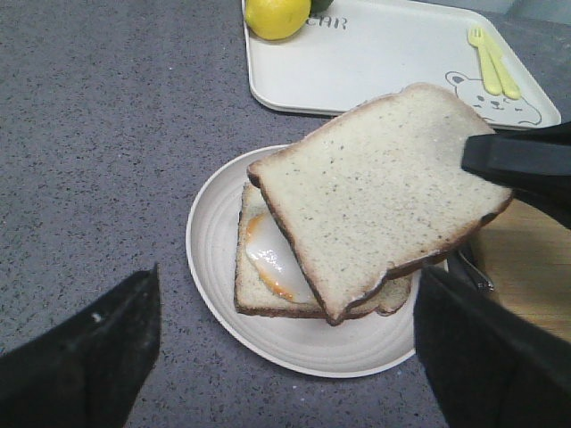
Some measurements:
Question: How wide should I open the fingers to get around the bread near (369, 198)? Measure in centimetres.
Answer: approx. 11.2 centimetres

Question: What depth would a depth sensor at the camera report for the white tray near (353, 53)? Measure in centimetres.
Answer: approx. 54.3 centimetres

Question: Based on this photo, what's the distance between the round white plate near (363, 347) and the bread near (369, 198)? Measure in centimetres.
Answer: approx. 11.9 centimetres

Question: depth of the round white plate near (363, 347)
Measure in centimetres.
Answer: approx. 30.0 centimetres

